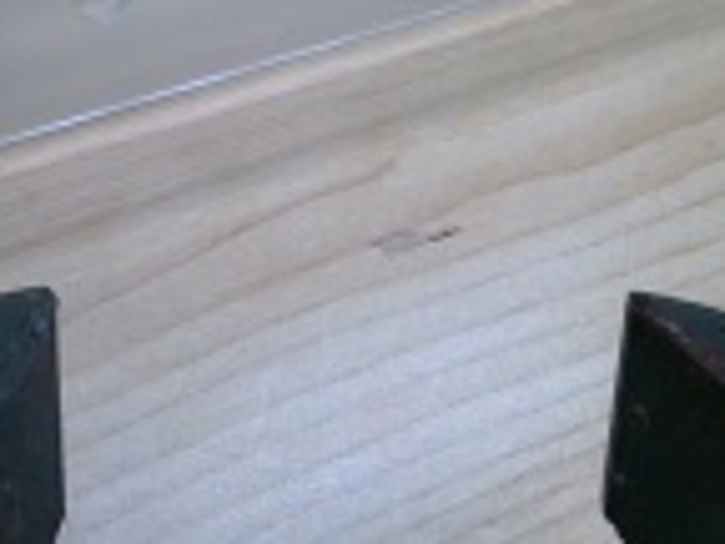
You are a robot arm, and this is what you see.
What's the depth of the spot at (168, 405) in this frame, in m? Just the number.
0.181

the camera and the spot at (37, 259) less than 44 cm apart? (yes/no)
yes

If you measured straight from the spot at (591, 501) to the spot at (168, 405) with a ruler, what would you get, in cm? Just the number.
7.3

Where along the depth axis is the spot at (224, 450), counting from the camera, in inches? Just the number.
7.0

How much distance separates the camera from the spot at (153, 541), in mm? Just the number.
165

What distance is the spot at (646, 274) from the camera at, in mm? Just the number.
226

